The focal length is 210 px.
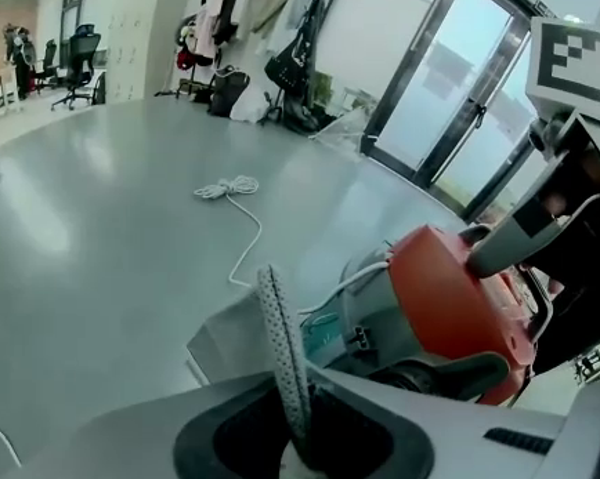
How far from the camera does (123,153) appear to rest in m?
0.809

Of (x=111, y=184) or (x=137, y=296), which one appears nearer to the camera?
(x=137, y=296)

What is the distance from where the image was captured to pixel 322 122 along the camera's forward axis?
2.285 meters

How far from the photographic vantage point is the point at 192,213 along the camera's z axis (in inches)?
26.74

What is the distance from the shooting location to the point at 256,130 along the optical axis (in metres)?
1.600

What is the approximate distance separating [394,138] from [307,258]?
7.018ft

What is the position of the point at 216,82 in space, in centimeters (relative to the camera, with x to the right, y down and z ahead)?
(-65.3, -129.1, 145.5)

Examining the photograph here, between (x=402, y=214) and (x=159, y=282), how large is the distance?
58.46 inches

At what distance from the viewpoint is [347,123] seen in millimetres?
1888

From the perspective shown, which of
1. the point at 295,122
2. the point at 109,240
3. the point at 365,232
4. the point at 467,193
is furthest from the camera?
the point at 467,193

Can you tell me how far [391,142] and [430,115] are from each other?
517 millimetres

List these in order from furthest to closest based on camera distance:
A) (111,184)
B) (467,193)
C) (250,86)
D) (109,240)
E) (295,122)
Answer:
(467,193), (295,122), (250,86), (111,184), (109,240)

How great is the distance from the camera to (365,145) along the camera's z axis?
2213mm

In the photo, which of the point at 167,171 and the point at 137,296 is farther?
the point at 167,171

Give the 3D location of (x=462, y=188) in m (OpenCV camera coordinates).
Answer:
(1.931, -0.665, 2.172)

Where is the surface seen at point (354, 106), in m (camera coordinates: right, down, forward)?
(0.597, -1.478, 2.143)

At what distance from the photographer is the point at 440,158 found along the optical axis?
209.8 centimetres

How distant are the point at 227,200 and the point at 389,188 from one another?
57.13 inches

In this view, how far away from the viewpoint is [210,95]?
1.792 meters

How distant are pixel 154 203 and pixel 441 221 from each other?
7.125ft

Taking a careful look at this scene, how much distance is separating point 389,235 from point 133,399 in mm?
1198

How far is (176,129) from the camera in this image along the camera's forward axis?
117.5 cm

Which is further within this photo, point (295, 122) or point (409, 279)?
point (295, 122)
